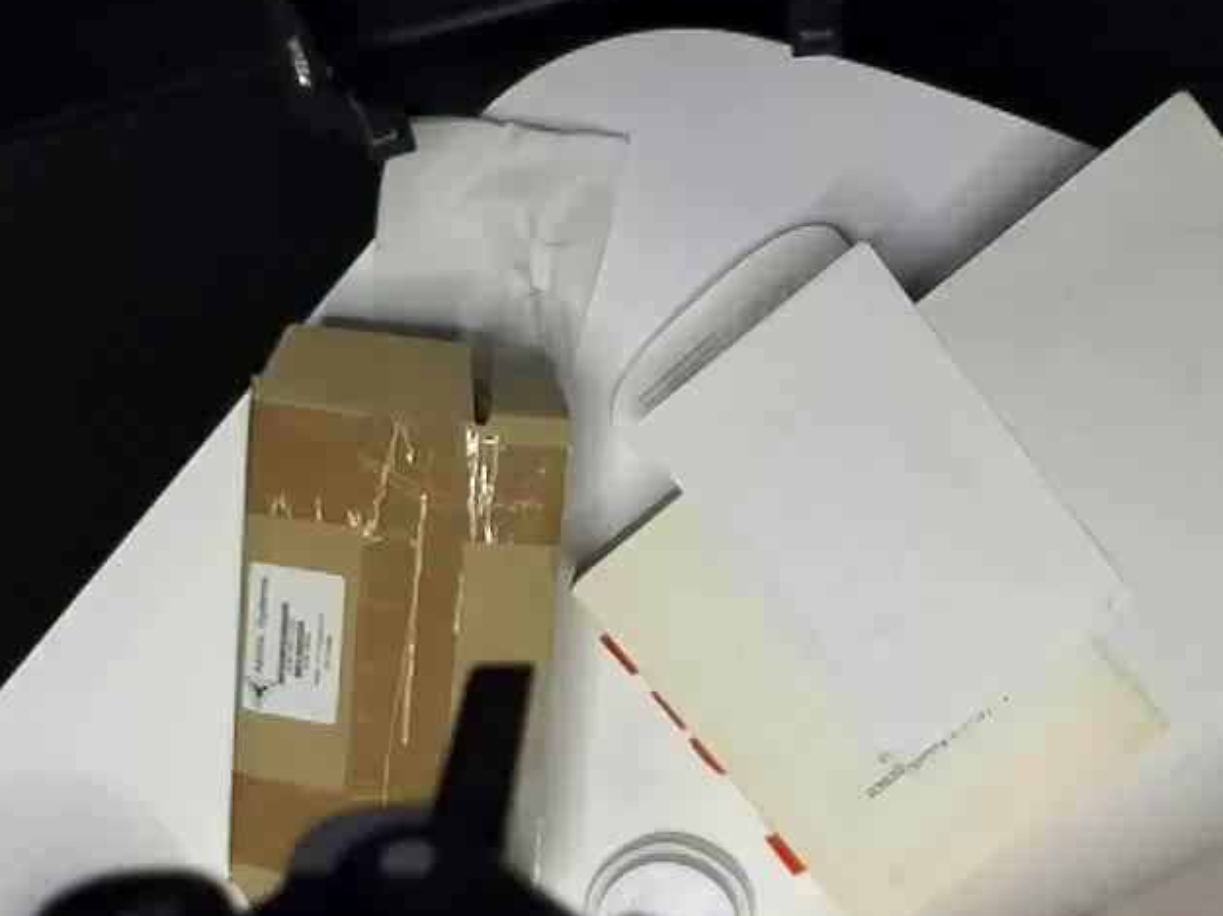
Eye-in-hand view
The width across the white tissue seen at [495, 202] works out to 11.2 centimeters.
